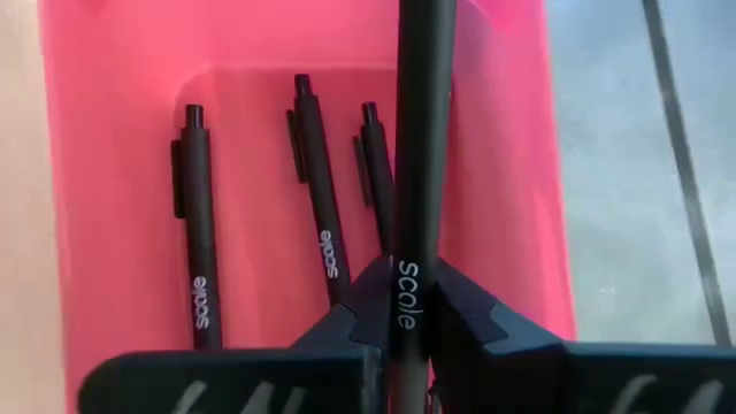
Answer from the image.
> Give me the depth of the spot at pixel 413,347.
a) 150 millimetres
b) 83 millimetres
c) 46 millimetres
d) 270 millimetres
b)
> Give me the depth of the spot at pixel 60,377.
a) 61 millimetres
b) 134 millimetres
b)
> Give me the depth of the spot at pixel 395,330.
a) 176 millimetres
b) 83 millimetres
b)
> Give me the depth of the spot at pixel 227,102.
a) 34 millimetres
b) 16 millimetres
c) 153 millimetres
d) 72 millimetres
c)
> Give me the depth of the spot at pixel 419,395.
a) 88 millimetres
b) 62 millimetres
a)
